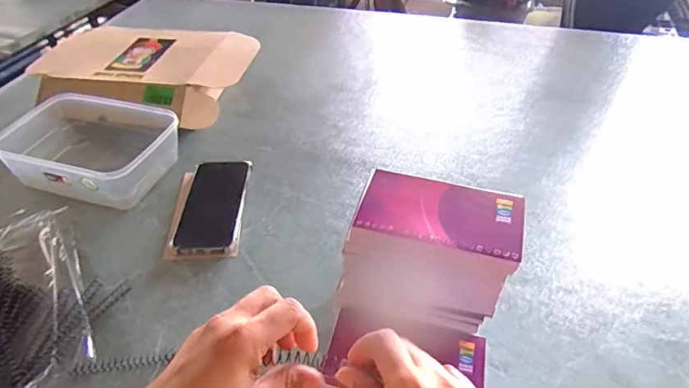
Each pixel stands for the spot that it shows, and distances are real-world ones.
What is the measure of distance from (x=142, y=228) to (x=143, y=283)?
8.8 centimetres

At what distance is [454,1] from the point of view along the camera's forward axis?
7.972ft

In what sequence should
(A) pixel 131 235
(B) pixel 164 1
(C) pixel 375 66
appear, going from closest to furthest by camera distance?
(A) pixel 131 235 < (C) pixel 375 66 < (B) pixel 164 1

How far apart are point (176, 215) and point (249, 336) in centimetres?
38.0

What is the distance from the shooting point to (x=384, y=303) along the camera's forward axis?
0.431 m

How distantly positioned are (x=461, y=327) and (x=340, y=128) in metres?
0.438

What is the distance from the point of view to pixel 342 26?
3.664 ft

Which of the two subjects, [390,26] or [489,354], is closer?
[489,354]

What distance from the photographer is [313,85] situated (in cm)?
90.2

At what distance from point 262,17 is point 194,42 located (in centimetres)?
30.2

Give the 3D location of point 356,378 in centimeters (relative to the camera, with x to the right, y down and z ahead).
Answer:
(0.7, 12.0, 31.3)

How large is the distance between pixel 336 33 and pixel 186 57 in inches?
14.87

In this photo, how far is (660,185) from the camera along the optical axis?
681mm

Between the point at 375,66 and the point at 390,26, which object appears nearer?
the point at 375,66

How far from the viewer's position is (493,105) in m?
0.840

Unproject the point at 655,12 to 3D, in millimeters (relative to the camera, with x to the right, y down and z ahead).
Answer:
(985, -577, 1648)

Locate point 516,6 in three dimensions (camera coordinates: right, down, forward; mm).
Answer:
(733, -806, 2177)

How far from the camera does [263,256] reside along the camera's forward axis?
0.580m

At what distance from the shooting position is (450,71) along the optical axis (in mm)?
942

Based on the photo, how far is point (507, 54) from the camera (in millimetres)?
1002

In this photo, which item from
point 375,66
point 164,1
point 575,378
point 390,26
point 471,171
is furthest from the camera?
point 164,1

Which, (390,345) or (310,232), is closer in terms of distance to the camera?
(390,345)

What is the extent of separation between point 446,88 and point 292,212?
407mm
